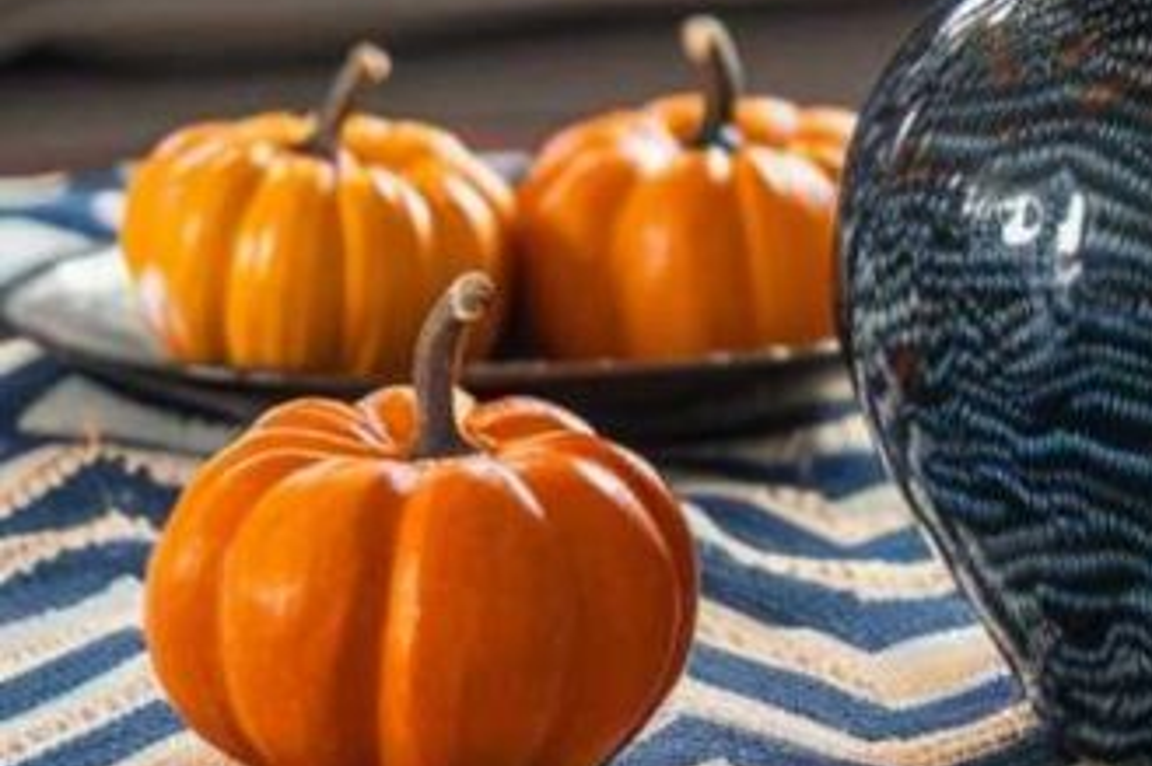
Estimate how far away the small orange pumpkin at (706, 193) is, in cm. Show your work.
Opposite edges: (695, 17), (695, 366)
Actual size ≈ 10.2 cm
Size in pixels = 366 - 17 = 349 px
Focal length ≈ 8020 px
Distance from the camera = focal length * actual size / size in pixels = 8020 * 10.2 / 349 = 234.4 cm
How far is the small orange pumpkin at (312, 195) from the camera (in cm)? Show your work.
Opposite edges: (148, 324), (488, 165)
Actual size ≈ 10.8 cm
Size in pixels = sqrt((488 - 148)^2 + (324 - 165)^2) = 375 px
Distance from the camera = focal length * actual size / size in pixels = 8020 * 10.8 / 375 = 231.0 cm
